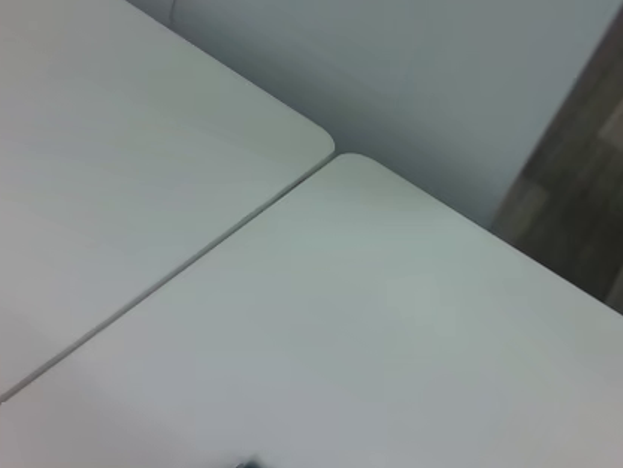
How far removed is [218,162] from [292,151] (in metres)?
0.076

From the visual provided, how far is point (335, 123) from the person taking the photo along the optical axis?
0.890 m

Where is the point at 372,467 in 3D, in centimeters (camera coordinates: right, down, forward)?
(3.7, 14.2, 56.5)

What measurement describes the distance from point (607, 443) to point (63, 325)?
0.378m

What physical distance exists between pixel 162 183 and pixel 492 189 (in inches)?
12.57

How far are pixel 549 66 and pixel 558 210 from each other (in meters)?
1.526

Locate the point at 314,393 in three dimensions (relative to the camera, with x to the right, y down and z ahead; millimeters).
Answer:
(2, 103, 593)

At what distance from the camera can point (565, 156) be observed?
2.449 metres

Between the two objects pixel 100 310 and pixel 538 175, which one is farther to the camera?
pixel 538 175

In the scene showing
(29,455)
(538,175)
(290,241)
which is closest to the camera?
(29,455)

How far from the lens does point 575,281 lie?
204.0cm

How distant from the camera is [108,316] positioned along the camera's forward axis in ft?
1.910

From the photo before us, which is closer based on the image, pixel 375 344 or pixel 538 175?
pixel 375 344

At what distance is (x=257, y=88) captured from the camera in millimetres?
845

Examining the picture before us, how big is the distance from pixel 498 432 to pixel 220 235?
0.239 meters

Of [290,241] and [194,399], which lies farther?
[290,241]

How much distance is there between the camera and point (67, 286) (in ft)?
1.936

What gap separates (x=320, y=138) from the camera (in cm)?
81.8

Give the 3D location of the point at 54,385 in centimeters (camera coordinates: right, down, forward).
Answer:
(-14.9, 8.8, 53.2)

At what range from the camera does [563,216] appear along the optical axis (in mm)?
2224

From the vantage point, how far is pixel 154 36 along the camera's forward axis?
0.855 m

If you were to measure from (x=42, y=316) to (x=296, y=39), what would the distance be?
1.358 feet

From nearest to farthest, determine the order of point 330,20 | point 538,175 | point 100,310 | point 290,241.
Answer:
point 100,310
point 290,241
point 330,20
point 538,175
